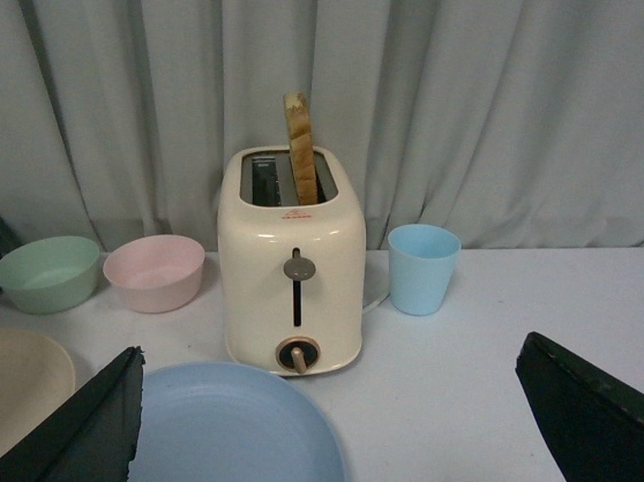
Q1. Any idea how wide the blue cup is in meters? Use a full sentence.
A1. The blue cup has a width of 0.064 m.

Q2. What's the z-distance of the blue cup from the camera in meters? Use a full sentence.
A2. By my estimate, the blue cup is 0.463 m from the camera.

Q3. Need the blue cup's length. I need it in meters. Use a full sentence.
A3. Along its longest axis, the blue cup measures 0.102 m.

